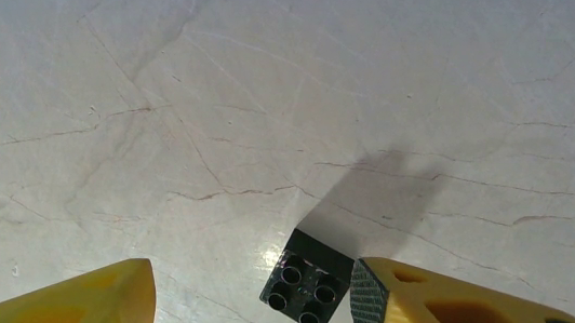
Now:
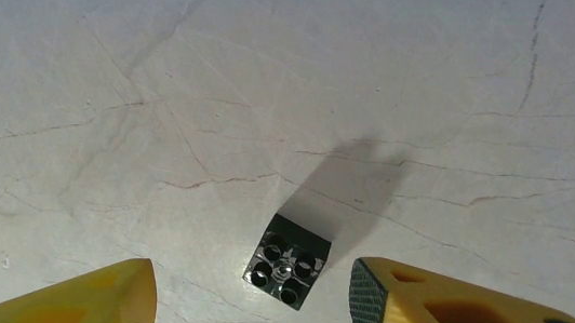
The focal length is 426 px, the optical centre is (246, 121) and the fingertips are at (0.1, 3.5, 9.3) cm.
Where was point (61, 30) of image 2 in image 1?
[60, 31]
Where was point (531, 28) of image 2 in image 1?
out of view
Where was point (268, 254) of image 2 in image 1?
[287, 275]
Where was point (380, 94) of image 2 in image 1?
[412, 101]
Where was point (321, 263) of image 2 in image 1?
[345, 285]
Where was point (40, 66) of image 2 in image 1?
[41, 69]
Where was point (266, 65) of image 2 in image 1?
[283, 68]
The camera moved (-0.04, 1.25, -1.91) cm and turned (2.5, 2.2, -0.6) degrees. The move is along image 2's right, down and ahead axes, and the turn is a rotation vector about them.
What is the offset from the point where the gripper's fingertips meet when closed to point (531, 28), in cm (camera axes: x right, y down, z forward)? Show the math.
Match in image 1: out of view, so can't triangulate
Depth by eye ≈ 17.2 cm
Right of the camera = (x - centre x) · depth / focal length = (531 - 246) · 17.2 / 426 = 11.5 cm
Down from the camera = (y - centre y) · depth / focal length = (28 - 121) · 17.2 / 426 = -3.8 cm
Offset = (right, down, depth) - fingertips = (11.5, -3.8, 17.2) - (0.1, 3.5, 9.3) = (11.4, -7.3, 7.9) cm
Is that point where the fingertips would close? no
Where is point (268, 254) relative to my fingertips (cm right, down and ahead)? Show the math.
Match in image 1: (287, 275)
Lens distortion: small
Corrected for the turn = (287, 275) rotated by (-2.5, -2.2, 0.6) degrees = (269, 296)
Shift in y = 296 - 254 = 42 px
Pixels from centre = 296 - 121 = 175 px
Depth = (focal length · move down - pixels from centre · move ahead) / shift = (426 · 1.25 - 175 · (-1.91)) / 42 = (532.5 - (-334.25)) / 42 = 866.75 / 42 = 20.6 cm
Right of the camera = (x - centre x) · depth / focal length = (268 - 246) · 20.6 / 426 = 1.1 cm
Down from the camera = (y - centre y) · depth / focal length = (254 - 121) · 20.6 / 426 = 6.4 cm
Offset = (right, down, depth) - fingertips = (1.1, 6.4, 20.6) - (0.1, 3.5, 9.3) = (1.0, 2.9, 11.3) cm
Is that point where the fingertips would close? no
